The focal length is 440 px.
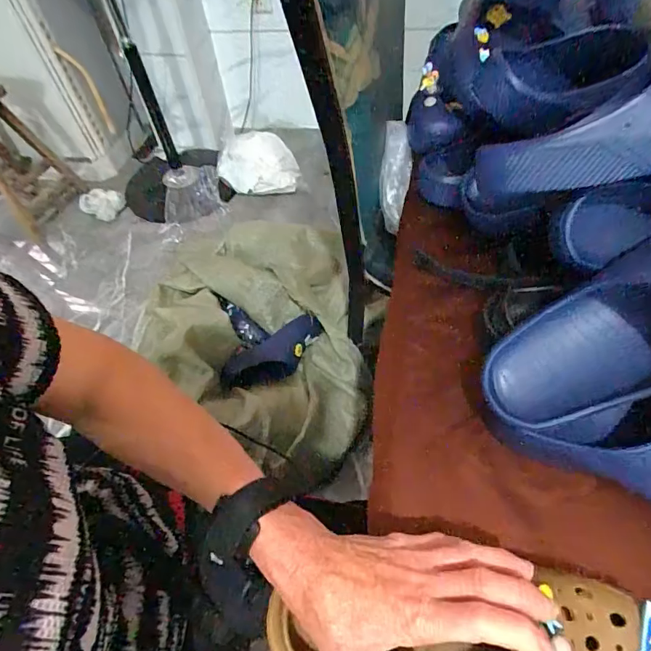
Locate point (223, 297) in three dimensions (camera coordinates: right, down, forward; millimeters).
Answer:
(-267, -73, 1147)

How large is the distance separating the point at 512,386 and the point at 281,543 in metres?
0.232

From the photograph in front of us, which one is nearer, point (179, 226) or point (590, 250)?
point (590, 250)

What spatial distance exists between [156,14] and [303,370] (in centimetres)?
126.9

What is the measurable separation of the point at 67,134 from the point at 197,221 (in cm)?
62.3

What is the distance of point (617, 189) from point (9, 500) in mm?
468

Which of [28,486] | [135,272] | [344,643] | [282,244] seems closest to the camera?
[28,486]

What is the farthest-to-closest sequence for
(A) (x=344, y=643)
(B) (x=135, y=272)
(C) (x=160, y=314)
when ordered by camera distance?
(B) (x=135, y=272) → (C) (x=160, y=314) → (A) (x=344, y=643)

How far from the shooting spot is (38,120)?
1.606 metres

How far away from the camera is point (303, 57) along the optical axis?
0.574m

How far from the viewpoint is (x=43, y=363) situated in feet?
0.913

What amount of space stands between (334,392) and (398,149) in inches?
20.35

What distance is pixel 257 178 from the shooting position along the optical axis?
59.67 inches

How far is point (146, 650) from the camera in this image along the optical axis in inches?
14.26

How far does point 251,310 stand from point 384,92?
2.086ft

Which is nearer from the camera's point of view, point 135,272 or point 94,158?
point 135,272

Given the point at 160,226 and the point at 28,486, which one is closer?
the point at 28,486

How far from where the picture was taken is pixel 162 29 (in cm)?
146.0

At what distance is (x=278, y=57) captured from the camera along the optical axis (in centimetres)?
162.6

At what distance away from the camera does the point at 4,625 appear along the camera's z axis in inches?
7.35

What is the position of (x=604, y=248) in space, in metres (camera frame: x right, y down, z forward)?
(0.264, -0.073, 0.415)

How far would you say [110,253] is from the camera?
1514 mm

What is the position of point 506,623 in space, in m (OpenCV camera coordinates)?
(0.101, 0.166, 0.244)
